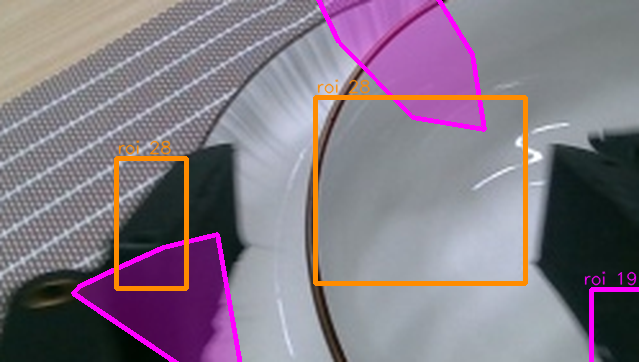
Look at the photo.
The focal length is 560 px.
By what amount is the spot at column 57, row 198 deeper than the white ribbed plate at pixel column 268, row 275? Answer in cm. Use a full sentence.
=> From the camera, the spot at column 57, row 198 is more distant than the white ribbed plate at pixel column 268, row 275 by 3.1 cm.
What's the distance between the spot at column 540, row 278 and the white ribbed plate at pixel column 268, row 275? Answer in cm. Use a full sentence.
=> Measured in 3D, the distance from the spot at column 540, row 278 to the white ribbed plate at pixel column 268, row 275 is 7.8 cm.
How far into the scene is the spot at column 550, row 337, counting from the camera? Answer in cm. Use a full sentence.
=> Along the camera's viewing axis, the spot at column 550, row 337 is 15.2 cm out.
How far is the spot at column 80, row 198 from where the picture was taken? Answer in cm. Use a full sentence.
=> The camera sees the spot at column 80, row 198 at a depth of 19.3 cm.
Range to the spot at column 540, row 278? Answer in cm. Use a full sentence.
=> By my estimate, the spot at column 540, row 278 is 15.9 cm from the camera.
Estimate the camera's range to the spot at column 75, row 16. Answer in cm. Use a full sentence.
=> The spot at column 75, row 16 is at a depth of 22.8 cm.
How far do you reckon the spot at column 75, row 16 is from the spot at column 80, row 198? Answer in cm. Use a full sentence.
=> A string stretched from the spot at column 75, row 16 to the spot at column 80, row 198 would measure 8.3 cm.
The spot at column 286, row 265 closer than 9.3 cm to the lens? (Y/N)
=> N
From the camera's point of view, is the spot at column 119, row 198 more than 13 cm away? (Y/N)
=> Y
